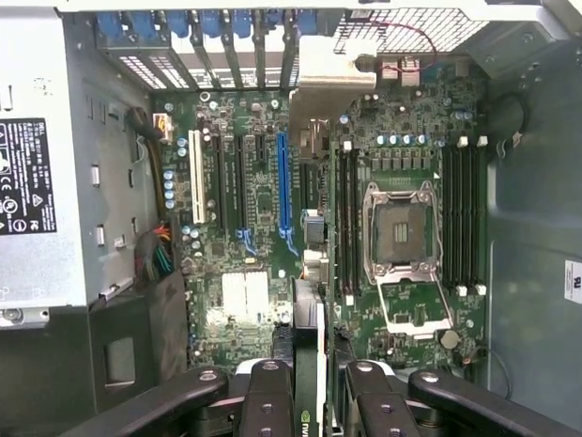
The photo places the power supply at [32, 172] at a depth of 0.207 metres.
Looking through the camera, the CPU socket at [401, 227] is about 0.370 metres away.
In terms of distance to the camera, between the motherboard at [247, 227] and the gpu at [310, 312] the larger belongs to the motherboard.
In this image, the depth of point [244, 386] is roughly 0.101 metres.
